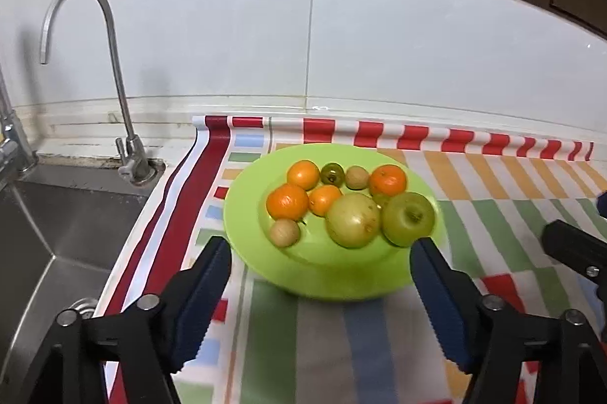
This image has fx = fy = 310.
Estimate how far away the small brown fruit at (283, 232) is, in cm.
28.1
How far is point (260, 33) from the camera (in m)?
0.363
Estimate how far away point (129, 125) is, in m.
0.324
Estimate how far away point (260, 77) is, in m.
0.398
